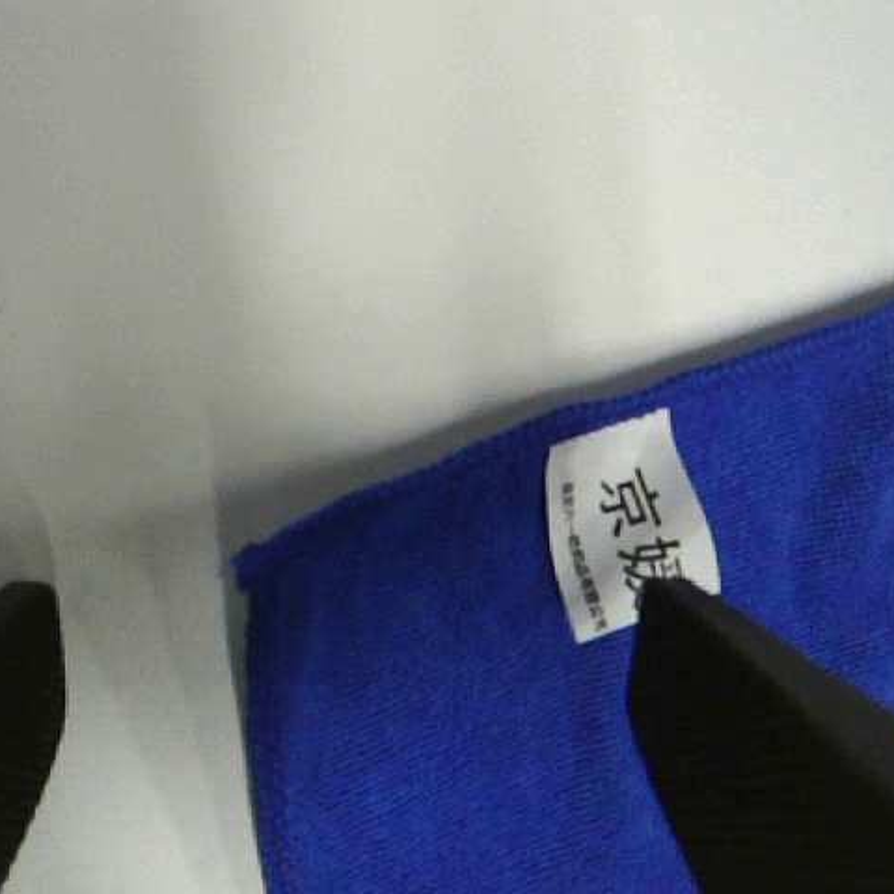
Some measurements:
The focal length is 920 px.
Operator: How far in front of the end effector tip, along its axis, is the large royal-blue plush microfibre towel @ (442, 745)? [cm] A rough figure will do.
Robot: 2
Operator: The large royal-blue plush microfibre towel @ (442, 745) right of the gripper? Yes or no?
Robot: Yes
